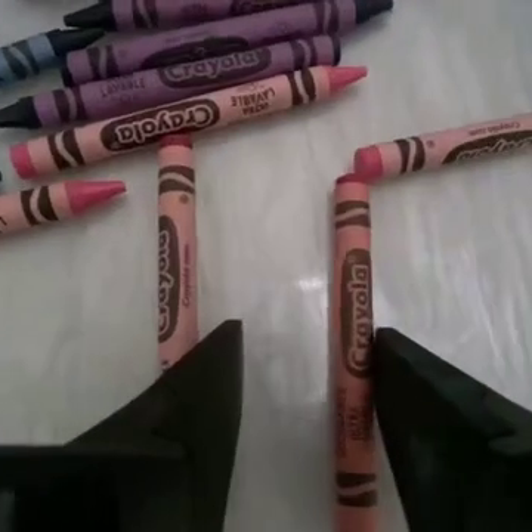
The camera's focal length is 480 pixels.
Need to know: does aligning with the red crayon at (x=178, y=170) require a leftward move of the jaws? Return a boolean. True
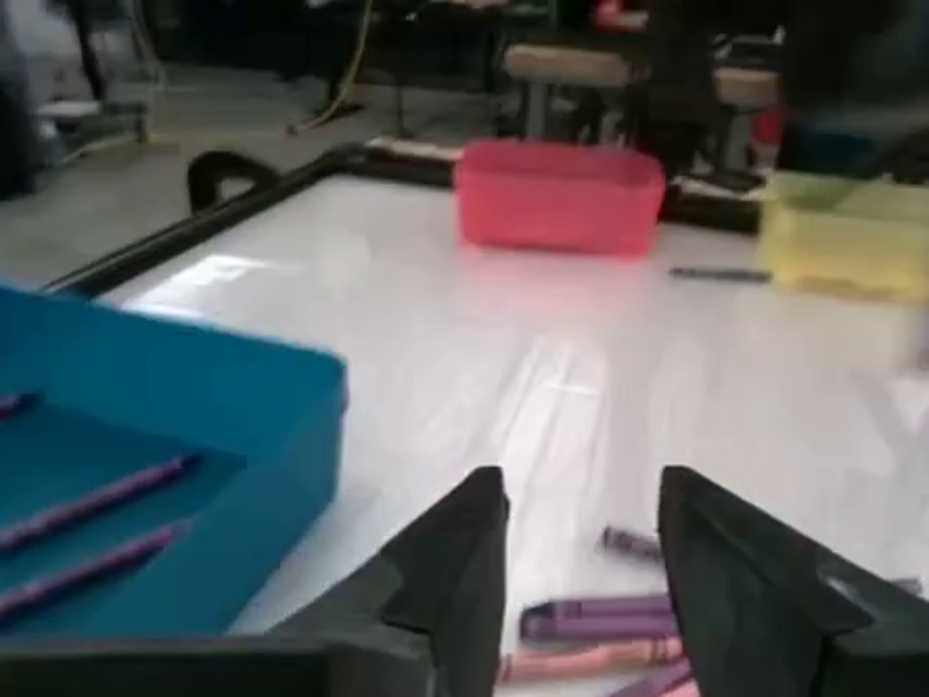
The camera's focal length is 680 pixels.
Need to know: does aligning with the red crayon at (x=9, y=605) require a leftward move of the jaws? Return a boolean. True
